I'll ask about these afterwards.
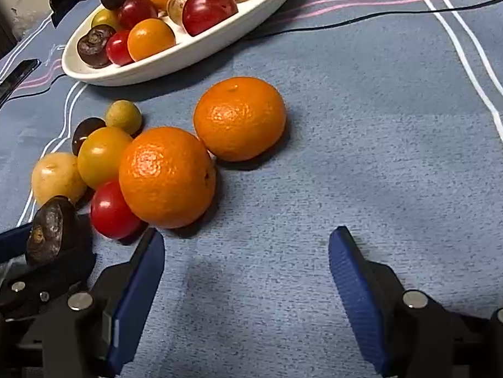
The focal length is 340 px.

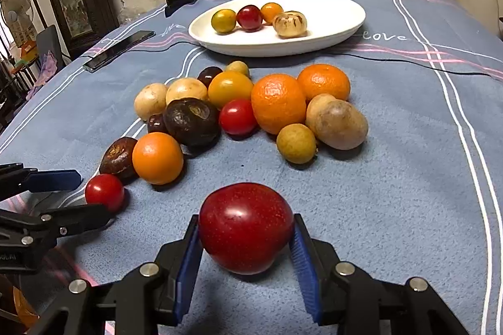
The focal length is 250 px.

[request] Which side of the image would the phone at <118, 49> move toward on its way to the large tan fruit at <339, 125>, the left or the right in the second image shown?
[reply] right
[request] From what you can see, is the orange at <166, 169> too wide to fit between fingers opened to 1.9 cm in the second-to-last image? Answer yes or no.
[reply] Yes.
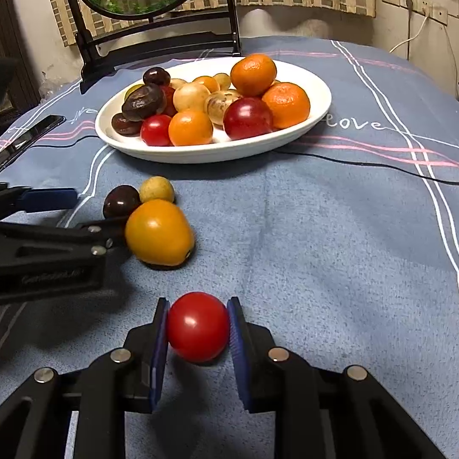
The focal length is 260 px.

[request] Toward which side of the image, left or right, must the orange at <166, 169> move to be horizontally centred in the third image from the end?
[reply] right
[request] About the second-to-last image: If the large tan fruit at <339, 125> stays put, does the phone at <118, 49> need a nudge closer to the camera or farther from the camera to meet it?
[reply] closer
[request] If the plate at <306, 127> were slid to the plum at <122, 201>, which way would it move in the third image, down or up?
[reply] down
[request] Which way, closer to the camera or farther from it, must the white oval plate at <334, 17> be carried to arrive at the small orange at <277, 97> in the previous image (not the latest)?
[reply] closer
